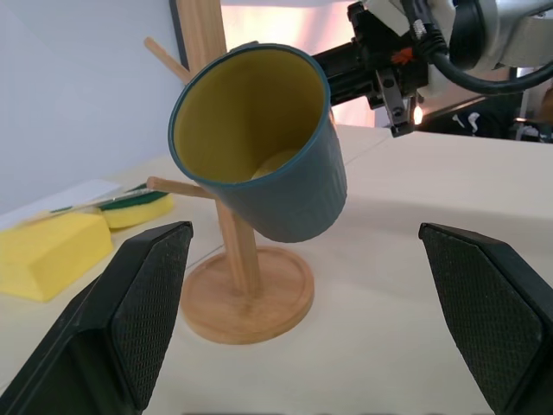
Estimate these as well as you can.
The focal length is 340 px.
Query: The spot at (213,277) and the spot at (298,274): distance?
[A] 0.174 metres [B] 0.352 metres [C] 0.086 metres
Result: C
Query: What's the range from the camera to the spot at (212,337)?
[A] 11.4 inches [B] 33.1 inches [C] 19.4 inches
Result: A
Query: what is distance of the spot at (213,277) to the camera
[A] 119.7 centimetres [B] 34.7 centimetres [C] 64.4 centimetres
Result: B
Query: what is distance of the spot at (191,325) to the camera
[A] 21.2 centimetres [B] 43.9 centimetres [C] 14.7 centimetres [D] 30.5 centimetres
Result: D
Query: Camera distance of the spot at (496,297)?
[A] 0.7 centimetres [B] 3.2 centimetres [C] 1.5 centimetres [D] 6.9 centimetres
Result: D
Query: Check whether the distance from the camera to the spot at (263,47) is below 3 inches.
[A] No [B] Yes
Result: A
